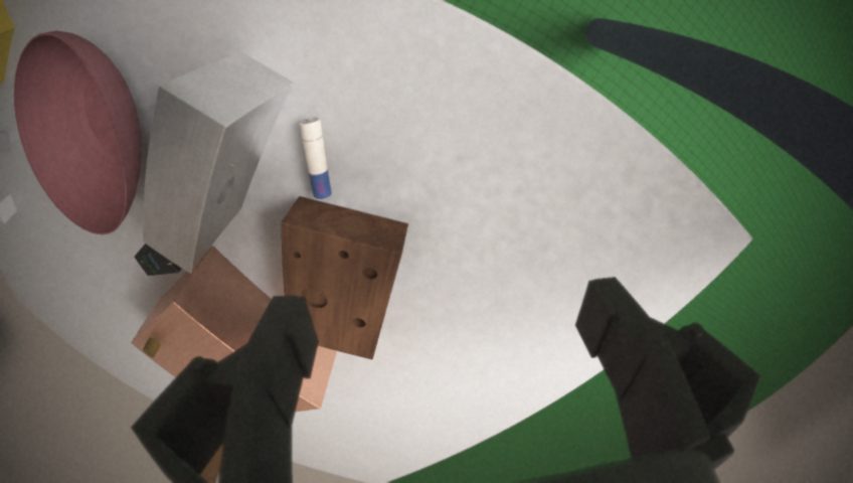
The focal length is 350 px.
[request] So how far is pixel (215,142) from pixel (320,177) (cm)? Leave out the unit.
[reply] 7.1
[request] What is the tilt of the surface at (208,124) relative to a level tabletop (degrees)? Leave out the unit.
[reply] 1
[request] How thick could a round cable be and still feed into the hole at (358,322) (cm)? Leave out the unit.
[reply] 1.0
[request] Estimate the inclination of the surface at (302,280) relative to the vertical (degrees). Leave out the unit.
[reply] 90
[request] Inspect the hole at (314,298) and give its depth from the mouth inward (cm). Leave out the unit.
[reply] 0.3
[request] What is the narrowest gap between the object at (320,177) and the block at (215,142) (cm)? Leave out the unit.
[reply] 1.3
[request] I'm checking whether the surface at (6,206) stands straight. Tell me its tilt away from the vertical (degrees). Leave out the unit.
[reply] 0
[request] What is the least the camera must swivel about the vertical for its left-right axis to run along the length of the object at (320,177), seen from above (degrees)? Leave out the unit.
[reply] 89
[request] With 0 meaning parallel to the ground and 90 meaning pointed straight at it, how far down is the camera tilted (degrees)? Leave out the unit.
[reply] 51
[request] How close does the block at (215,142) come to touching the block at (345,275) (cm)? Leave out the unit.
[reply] 3.1
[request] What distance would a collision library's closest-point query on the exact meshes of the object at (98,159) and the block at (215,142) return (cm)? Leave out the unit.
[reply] 2.3
